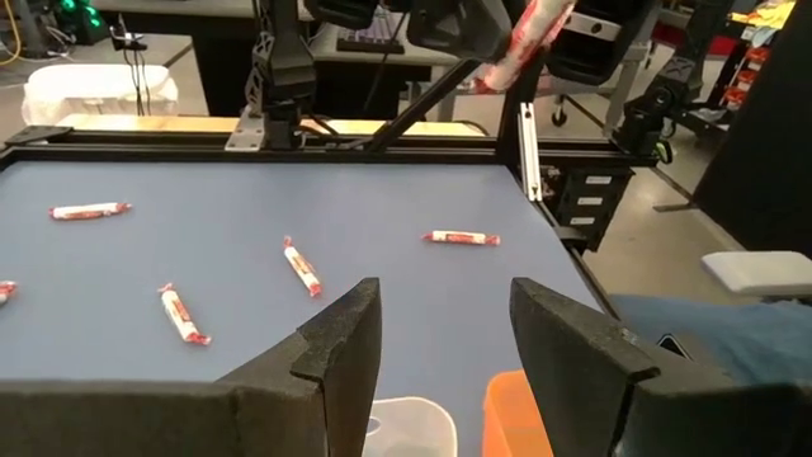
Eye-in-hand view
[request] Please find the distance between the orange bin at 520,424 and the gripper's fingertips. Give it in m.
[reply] 0.251 m
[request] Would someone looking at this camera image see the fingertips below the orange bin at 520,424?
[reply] no
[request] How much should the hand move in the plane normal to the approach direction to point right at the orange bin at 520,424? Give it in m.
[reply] right by 0.074 m and down by 0.189 m
